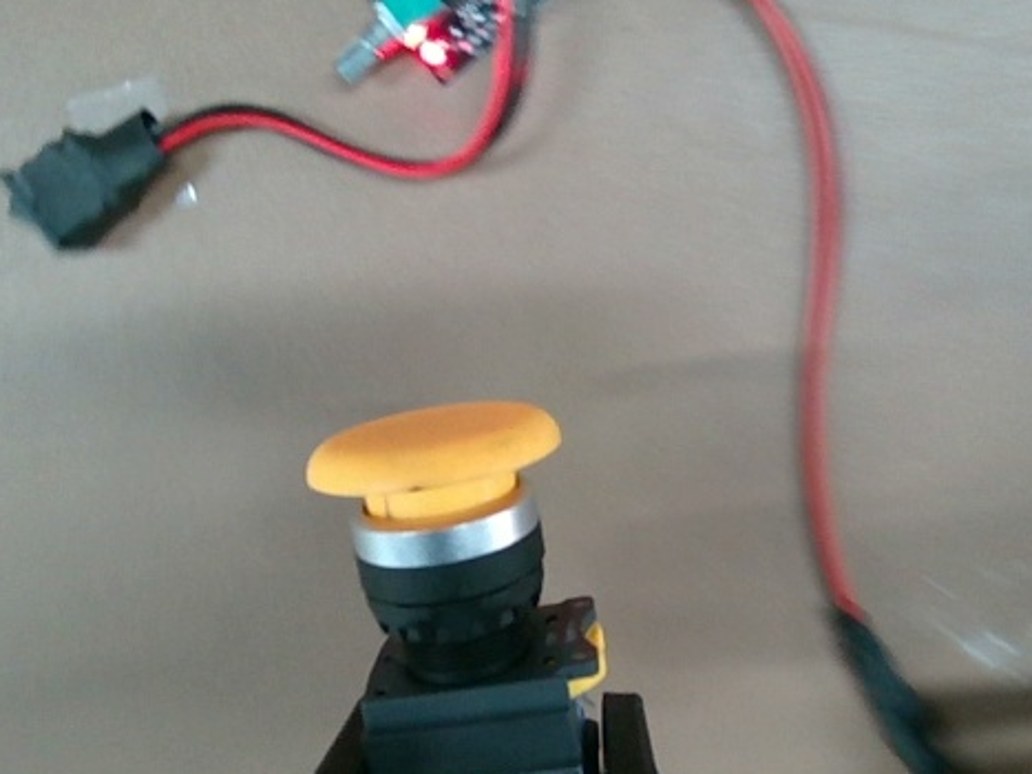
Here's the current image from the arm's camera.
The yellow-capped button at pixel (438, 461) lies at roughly 12.9 centimeters from the camera.
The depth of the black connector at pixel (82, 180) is 19.4 centimeters.
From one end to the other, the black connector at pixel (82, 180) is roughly 3.5 centimeters.
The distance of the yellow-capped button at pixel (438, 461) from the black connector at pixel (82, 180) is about 12.7 centimeters.
